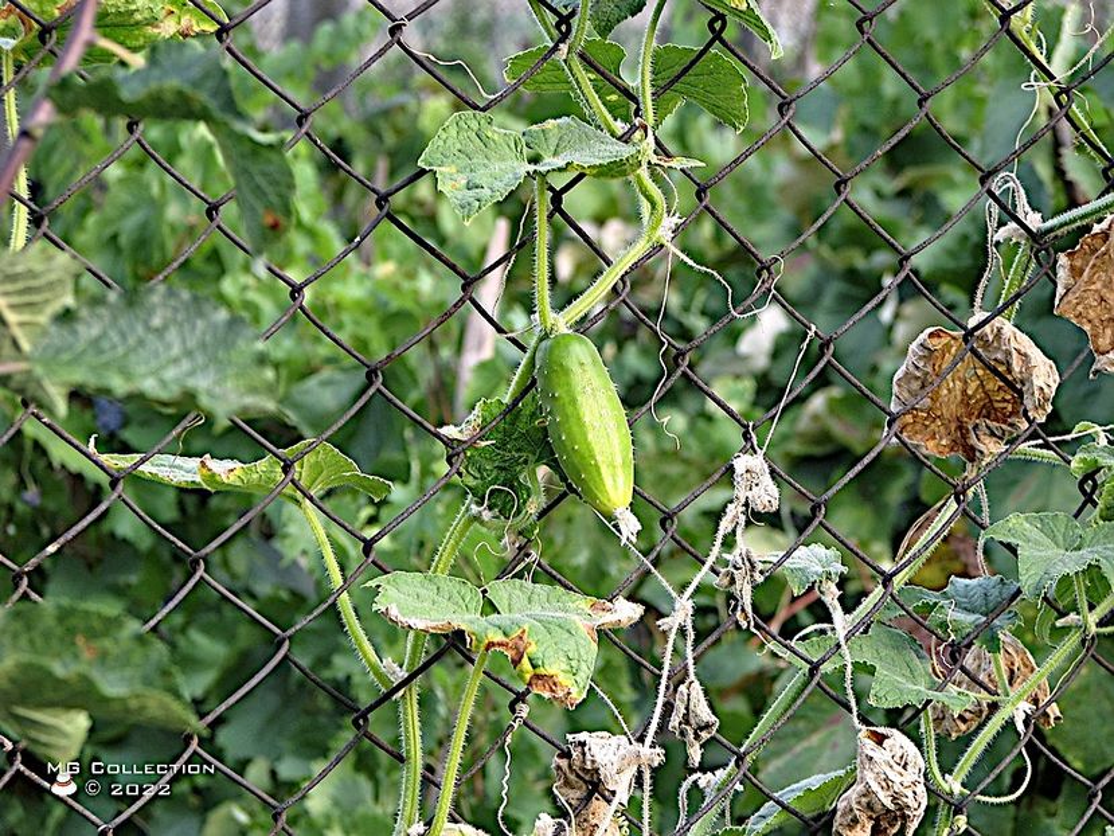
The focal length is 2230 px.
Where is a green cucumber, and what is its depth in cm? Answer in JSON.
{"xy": [587, 425], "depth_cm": 89.1}
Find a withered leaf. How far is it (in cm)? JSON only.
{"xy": [972, 390], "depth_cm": 107.9}
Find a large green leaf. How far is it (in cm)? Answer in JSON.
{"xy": [257, 473], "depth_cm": 90.1}
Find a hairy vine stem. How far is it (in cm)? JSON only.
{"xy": [344, 598], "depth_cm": 92.0}
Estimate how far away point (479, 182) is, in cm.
86.2
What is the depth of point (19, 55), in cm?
86.9
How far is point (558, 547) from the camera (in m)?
1.40
